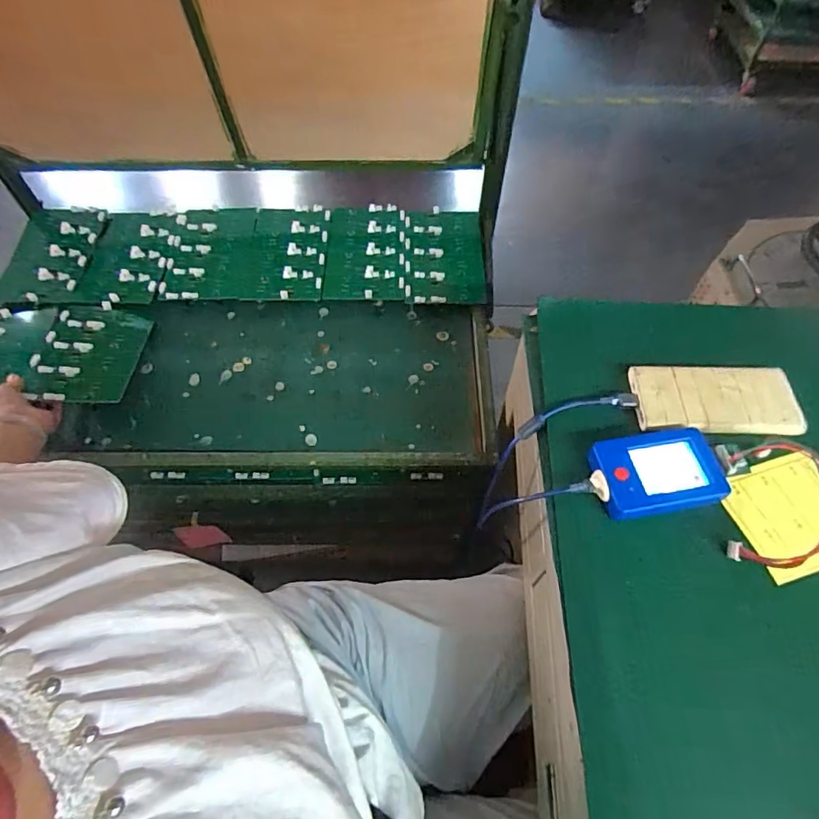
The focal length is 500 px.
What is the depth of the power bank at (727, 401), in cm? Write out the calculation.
Endpoints: (634, 396), (798, 401)
Real size: about 16.0 cm
Size in pixels = sqrt((798 - 634)^2 + (401 - 396)^2) = 164 px
Depth = focal length * real size / size in pixels = 500 * 16.0 / 164 = 48.8 cm
